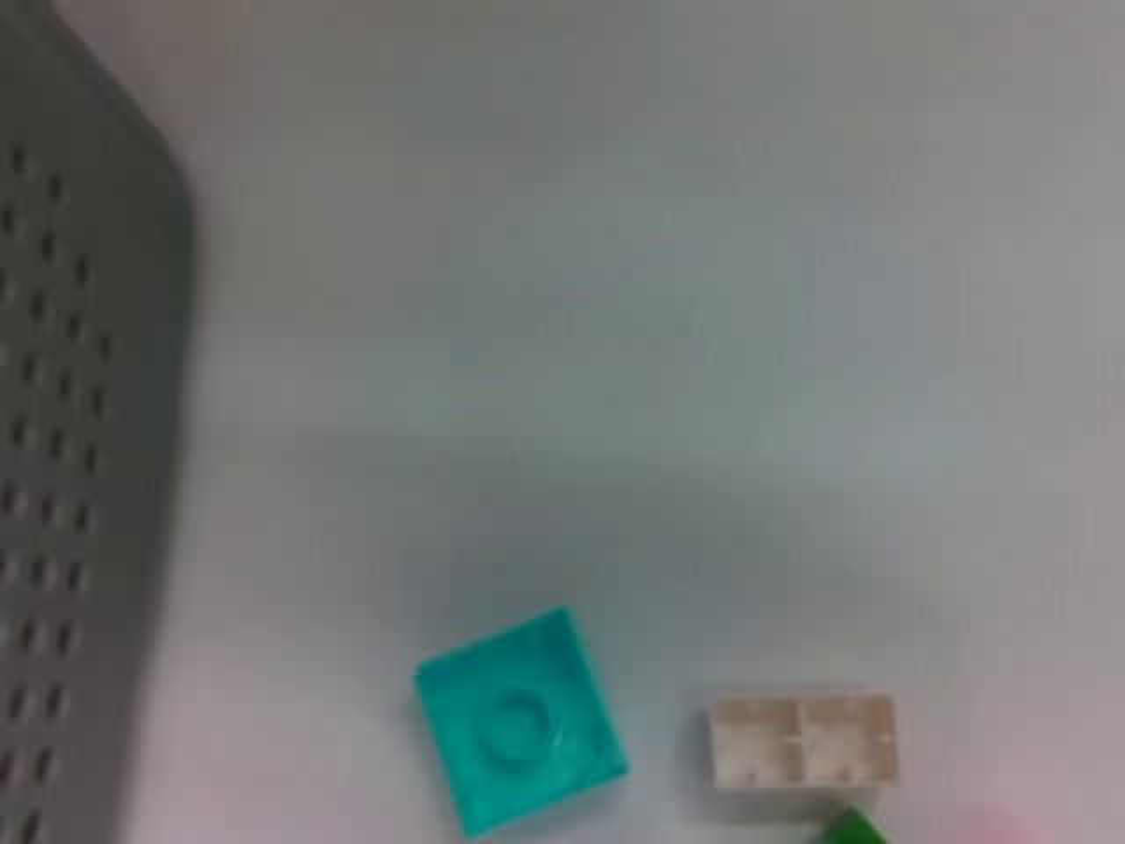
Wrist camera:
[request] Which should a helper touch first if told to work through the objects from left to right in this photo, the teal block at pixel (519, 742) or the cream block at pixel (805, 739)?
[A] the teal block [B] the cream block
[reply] A
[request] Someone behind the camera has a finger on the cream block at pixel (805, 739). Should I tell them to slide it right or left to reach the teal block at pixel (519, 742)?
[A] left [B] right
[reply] A
